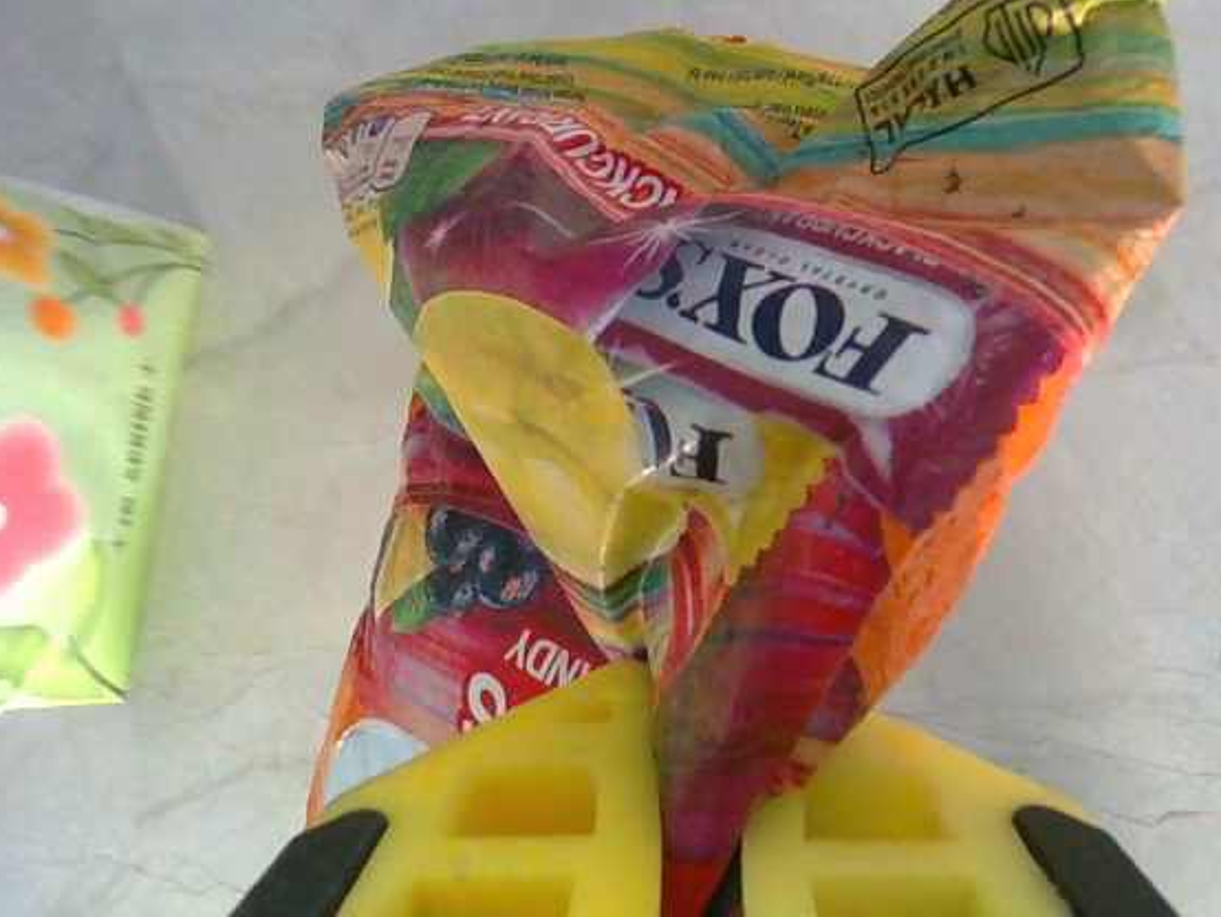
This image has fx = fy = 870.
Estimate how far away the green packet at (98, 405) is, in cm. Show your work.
True size ≈ 20.6 cm
Endpoints: (98, 203), (98, 702)
Apparent size = 702 - 203 = 499 px
Depth = focal length * true size / apparent size = 870 * 20.6 / 499 = 35.9 cm
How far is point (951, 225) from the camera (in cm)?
6.4
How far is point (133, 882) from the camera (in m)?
0.347
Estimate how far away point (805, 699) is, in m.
0.061
